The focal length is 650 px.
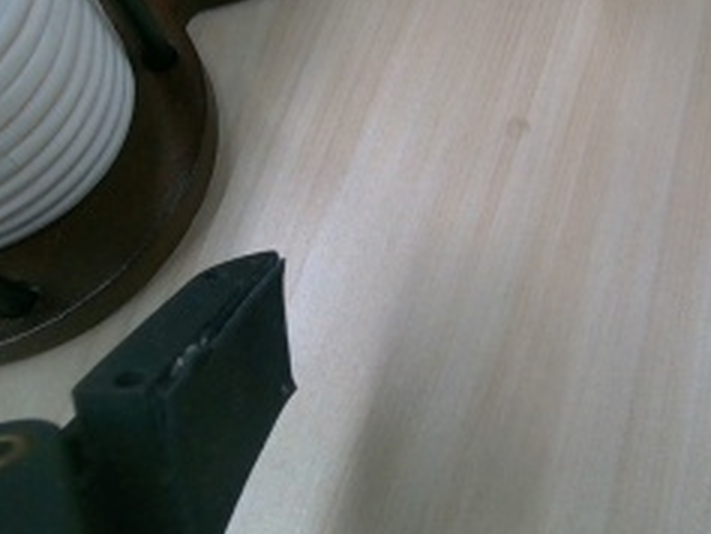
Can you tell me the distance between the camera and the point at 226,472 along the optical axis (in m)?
0.079

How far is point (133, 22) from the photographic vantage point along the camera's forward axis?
15.1 centimetres

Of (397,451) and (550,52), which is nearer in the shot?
(397,451)

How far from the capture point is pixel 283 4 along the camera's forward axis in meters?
0.183

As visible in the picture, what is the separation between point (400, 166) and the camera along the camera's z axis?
0.540ft

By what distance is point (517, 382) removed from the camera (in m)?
0.144

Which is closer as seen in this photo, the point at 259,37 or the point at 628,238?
the point at 628,238

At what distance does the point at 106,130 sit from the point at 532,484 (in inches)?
4.74

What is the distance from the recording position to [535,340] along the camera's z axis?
147mm

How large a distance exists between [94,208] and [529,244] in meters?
0.099

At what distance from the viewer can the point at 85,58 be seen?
141 mm

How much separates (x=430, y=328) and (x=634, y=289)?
0.050 metres

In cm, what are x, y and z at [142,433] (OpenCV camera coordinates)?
(-2.0, 1.6, 6.7)

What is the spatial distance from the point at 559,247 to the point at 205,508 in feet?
0.353

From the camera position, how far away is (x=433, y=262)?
155mm

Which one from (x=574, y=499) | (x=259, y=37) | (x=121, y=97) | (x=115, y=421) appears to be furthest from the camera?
(x=259, y=37)

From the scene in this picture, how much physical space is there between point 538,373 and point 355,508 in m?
0.049

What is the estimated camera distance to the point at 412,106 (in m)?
0.170

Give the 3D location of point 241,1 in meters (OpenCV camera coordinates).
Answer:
(-0.030, -0.073, 0.184)

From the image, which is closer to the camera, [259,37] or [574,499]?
[574,499]

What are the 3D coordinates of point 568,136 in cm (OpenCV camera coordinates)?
(5.6, -3.4, 16.4)

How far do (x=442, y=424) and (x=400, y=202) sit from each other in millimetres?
54

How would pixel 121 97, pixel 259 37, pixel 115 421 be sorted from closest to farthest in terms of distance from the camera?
pixel 115 421, pixel 121 97, pixel 259 37
